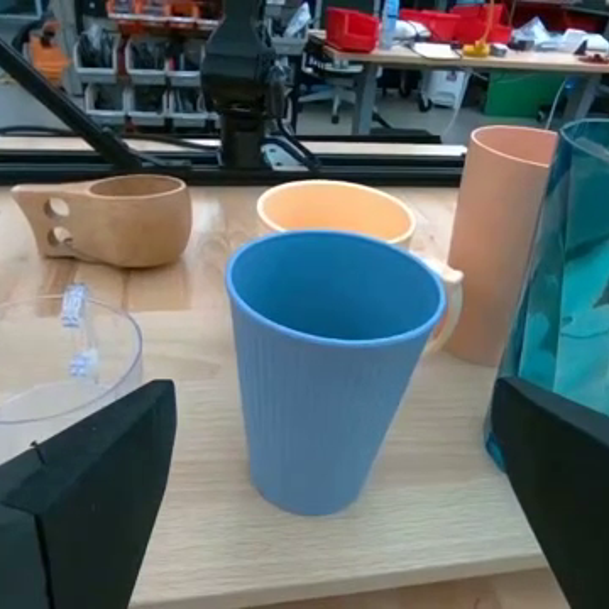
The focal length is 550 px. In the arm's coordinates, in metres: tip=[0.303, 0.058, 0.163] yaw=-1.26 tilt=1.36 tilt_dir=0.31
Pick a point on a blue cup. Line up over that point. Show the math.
Blue cup: pixel (329, 364)
Going straight down, the gripper lands: below the image
Offset right in the image ≈ 0.006 m
Offset up in the image ≈ 0.059 m
Image right, in the arm's axes = (cos(yaw), sin(yaw)) = (cos(-1.26), sin(-1.26)) = (0.306, -0.952)
Image up, in the arm's axes = (-sin(yaw), cos(yaw)) = (0.952, 0.306)
Move = offset right · image right + offset up · image up = 0.006 · (0.306, -0.952) + 0.059 · (0.952, 0.306) = (0.058, 0.012) m
Goal = tip + move = (0.303, 0.058) + (0.058, 0.012) = (0.361, 0.070) m
Length of the move = √(0.058² + 0.012²) = 0.059 m
Lined up to begin with (within 0.02 m)? 0.059 ≥ 0.02, so no
